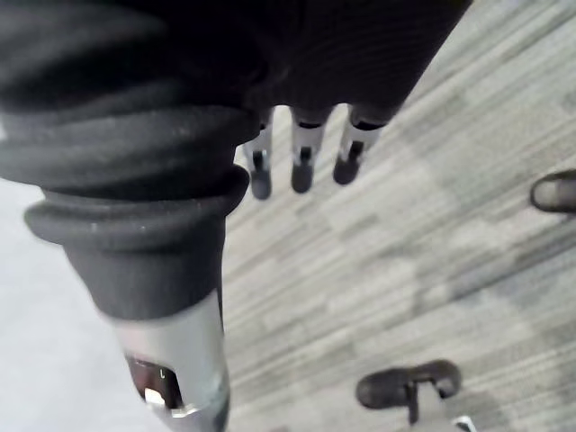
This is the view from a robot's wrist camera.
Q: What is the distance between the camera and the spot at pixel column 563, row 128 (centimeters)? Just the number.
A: 44.1
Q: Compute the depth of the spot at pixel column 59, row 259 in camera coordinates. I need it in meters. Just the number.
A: 0.632
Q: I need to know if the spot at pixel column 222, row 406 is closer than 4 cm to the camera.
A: No.
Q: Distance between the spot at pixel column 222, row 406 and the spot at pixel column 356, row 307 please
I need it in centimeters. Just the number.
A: 48.7
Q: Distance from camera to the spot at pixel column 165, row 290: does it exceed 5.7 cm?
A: Yes.
